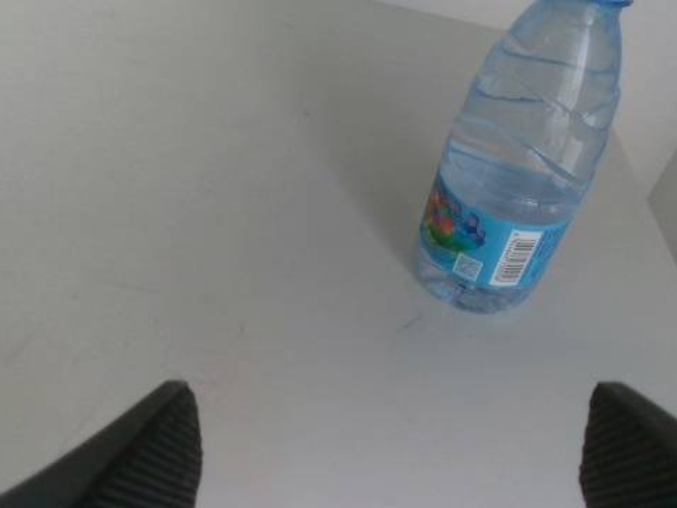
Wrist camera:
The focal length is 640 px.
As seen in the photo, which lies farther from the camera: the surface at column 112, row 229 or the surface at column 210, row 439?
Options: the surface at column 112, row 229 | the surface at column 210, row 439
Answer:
the surface at column 112, row 229
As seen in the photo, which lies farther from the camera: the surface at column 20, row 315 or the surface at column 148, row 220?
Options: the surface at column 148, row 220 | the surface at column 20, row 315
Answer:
the surface at column 148, row 220
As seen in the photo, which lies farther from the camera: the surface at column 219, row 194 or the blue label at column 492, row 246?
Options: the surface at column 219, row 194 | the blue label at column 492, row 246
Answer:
the surface at column 219, row 194
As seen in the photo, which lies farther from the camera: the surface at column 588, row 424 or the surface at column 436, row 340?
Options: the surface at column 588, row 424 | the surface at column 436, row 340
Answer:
the surface at column 436, row 340
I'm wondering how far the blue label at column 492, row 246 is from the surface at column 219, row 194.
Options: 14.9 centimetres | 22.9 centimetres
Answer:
14.9 centimetres
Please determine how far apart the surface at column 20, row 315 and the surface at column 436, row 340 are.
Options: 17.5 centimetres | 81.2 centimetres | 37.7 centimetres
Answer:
17.5 centimetres
